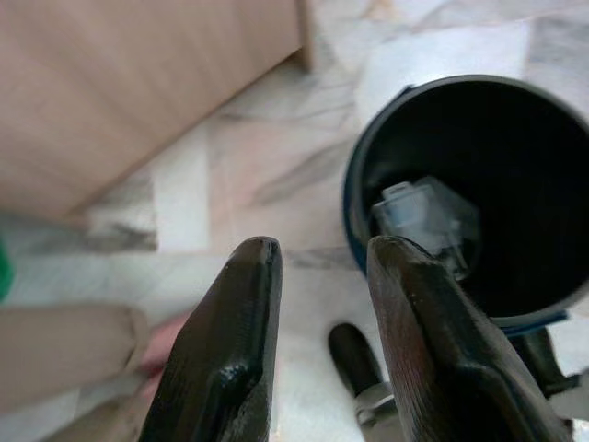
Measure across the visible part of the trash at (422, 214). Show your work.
Real span: about 19.4 cm
Edges: (384, 191), (480, 249)
Apparent span = sqrt((480 - 384)^2 + (249 - 191)^2) = 112 px
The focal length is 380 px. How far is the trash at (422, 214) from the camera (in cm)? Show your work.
Distance from the camera = focal length * real span / apparent span = 380 * 19.4 / 112 = 65.8 cm
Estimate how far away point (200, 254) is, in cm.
72.3
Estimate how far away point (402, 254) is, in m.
0.079
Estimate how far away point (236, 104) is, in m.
0.799
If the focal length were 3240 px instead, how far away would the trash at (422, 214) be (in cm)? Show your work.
Distance from the camera = focal length * real span / apparent span = 3240 * 19.4 / 112 = 561.2 cm
